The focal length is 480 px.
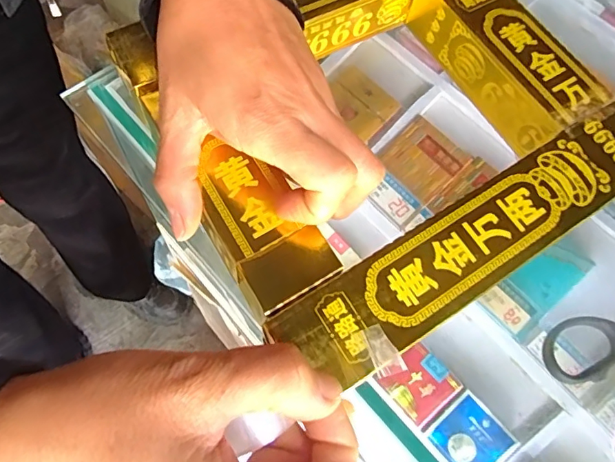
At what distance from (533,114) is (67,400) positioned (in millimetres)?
265

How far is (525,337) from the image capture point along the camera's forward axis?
41.8 centimetres

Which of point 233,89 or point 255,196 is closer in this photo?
point 233,89

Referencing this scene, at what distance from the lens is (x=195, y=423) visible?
152mm

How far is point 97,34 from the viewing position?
0.953 metres

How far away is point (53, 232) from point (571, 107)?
2.577 ft

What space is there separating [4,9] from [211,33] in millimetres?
344

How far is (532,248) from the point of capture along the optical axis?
0.235m

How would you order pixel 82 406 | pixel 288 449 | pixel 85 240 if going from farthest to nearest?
pixel 85 240 → pixel 288 449 → pixel 82 406

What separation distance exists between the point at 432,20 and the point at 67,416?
0.294 metres

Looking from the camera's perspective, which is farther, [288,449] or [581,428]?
[581,428]

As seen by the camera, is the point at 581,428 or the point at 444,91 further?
the point at 444,91

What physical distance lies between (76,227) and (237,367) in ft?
2.373

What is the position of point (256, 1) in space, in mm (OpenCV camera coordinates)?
(-23, -105, 208)

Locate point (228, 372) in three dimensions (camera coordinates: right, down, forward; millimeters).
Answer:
(-26, 45, 158)

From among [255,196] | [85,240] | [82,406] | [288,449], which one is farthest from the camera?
[85,240]

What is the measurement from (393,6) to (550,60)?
0.103 metres

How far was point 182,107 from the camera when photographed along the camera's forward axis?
21.2cm

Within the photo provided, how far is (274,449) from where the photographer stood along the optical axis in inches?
7.16

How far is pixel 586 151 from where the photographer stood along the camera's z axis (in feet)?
0.844

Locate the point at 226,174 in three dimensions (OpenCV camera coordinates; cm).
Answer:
(-4.0, -2.8, 23.3)

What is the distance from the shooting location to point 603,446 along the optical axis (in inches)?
15.97

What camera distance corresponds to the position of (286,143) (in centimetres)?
19.5
